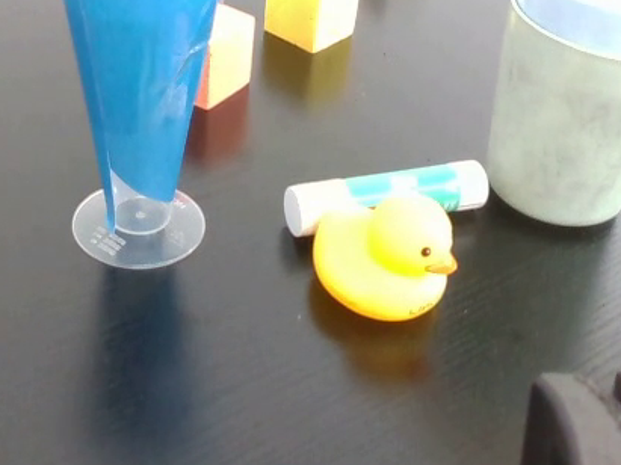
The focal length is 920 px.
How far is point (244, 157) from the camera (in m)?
0.40
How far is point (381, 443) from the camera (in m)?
0.28
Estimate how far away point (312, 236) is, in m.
0.36
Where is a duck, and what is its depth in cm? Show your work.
Location: (386, 261)
Opposite edges: (317, 278), (451, 246)
Size in pixels = √((451 − 317)² + (278 − 246)²) = 138 px
Real size ≈ 4.9 cm
Distance = focal length × real size ÷ size in pixels = 920 × 4.9 ÷ 138 = 32.7 cm
